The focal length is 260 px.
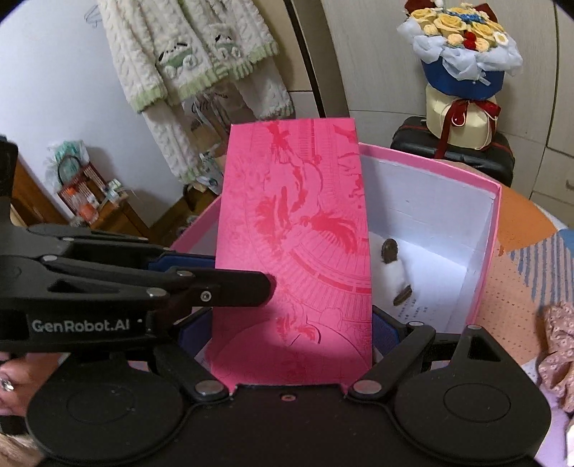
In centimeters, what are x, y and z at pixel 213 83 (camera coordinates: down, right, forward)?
(-54.3, -24.1, 72.9)

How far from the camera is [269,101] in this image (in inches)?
39.14

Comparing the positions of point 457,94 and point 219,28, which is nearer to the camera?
point 457,94

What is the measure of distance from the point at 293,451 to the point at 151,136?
1.551m

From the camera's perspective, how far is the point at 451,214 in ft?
0.641

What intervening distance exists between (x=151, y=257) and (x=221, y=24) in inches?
37.11

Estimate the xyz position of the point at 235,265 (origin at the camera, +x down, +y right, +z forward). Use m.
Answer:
(0.008, -0.028, 0.142)

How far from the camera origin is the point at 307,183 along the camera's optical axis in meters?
0.147

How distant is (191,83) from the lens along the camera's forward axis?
2.255 feet

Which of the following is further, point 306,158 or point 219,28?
point 219,28

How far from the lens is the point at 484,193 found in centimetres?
15.7

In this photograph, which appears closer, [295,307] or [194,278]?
[194,278]

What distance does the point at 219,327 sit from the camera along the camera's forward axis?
0.128 meters

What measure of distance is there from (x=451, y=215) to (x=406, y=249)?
0.223ft

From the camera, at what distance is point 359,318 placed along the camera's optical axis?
0.125 meters

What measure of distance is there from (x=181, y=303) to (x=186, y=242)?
0.128 meters

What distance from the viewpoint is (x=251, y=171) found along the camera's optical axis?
15.6cm

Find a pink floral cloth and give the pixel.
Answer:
(560, 345)
